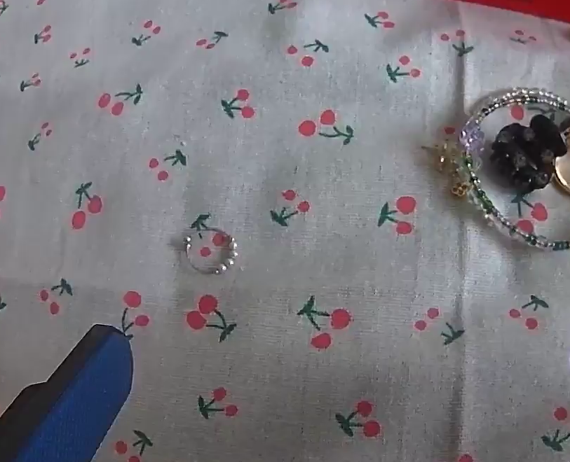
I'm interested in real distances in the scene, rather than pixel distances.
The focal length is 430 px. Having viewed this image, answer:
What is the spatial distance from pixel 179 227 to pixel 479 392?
11.1 cm

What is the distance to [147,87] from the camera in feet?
0.639

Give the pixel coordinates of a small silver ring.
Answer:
(212, 254)

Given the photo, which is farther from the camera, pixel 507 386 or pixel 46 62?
pixel 46 62

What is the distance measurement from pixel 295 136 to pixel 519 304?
0.311 ft

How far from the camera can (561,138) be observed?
6.03 inches

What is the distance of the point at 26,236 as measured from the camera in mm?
184

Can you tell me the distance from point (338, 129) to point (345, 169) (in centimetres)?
1.6

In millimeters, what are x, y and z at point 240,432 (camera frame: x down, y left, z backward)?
(61, 14, -146)

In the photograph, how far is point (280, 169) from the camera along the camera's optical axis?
17.7 cm

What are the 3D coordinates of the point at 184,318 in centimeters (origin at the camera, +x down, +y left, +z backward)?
(2.9, 3.3, -16.4)

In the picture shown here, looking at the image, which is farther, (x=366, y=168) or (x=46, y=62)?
(x=46, y=62)

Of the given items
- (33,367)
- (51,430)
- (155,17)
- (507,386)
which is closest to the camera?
(51,430)

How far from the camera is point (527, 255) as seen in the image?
15.2 cm

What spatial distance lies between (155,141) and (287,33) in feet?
0.216

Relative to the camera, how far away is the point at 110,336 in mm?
109

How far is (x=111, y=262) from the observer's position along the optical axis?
17.5cm

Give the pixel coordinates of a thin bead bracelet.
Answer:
[535,236]

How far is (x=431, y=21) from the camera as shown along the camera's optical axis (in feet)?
0.617
